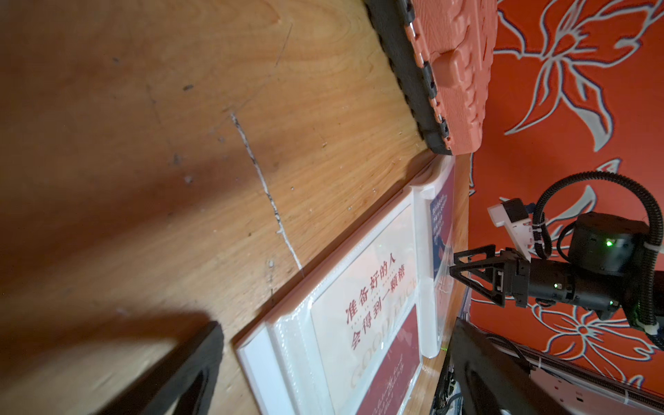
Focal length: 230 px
What move do the gripper fingers need, in their own frame, to reach the orange ribbed case at pixel <457, 71>?
=> right 3.7 in, then up 3.5 in, then forward 5.5 in
